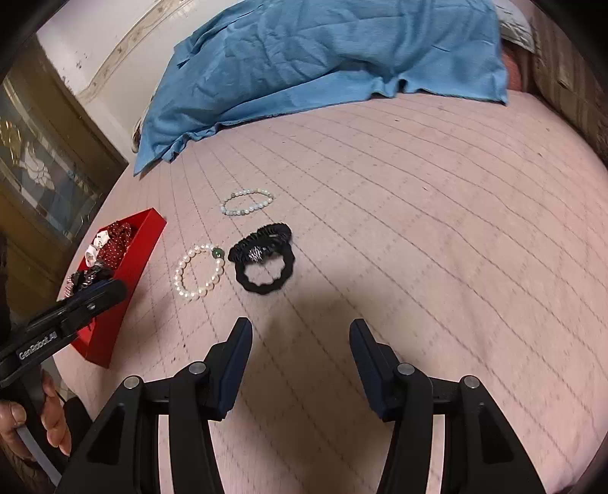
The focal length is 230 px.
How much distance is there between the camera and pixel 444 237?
158mm

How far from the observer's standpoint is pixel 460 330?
0.390ft

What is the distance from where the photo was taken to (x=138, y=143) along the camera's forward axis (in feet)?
2.057

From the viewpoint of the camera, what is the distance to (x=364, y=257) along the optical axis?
0.572 ft

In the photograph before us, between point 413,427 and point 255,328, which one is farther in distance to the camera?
point 255,328

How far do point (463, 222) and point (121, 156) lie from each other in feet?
4.861

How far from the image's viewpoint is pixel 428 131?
230 millimetres

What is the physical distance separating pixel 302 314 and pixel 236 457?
0.395 feet

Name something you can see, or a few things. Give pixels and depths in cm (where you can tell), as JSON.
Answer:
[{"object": "black scrunchies", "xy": [265, 258], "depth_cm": 20.8}, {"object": "pearl bracelet", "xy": [200, 272]}, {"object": "red tray", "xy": [129, 274], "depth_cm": 25.1}, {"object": "pale bead bracelet", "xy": [247, 202]}]

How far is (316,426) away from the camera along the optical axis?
0.388ft

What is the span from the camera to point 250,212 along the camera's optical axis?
253 mm

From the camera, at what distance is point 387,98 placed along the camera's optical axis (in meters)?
0.309

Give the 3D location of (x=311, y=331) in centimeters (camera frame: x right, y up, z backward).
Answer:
(0.8, -4.8, -15.7)

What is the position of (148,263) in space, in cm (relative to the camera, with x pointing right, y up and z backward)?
(-21.3, -0.2, -27.8)

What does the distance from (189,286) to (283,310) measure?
114 millimetres

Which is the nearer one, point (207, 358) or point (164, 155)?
point (207, 358)

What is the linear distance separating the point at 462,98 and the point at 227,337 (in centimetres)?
48.9

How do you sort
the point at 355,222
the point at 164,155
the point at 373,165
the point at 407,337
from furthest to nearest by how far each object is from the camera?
the point at 164,155 > the point at 373,165 > the point at 355,222 > the point at 407,337
